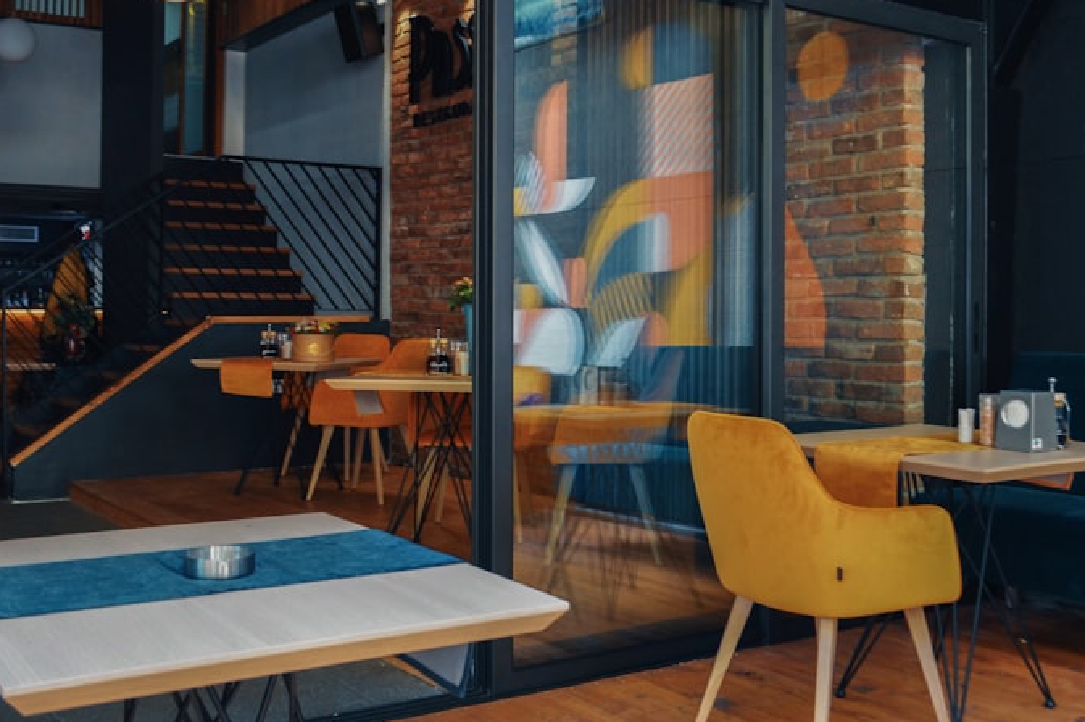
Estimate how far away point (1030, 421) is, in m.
3.641
